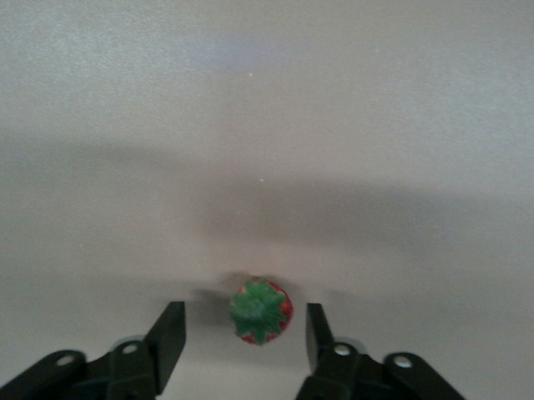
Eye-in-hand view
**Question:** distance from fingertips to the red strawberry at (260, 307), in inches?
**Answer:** 0.4 inches

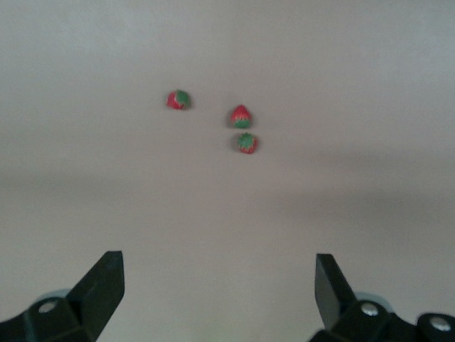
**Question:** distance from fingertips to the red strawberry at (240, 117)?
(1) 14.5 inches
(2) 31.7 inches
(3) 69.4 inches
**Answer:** 1

